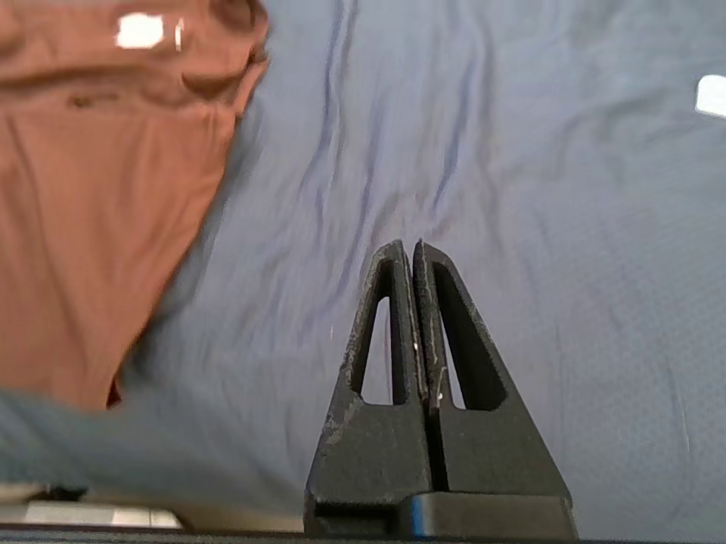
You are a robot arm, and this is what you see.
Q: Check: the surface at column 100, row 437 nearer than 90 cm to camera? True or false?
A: true
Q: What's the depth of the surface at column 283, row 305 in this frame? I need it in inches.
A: The depth is 14.1 in.
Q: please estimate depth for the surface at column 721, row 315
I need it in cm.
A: 33.1 cm, roughly.
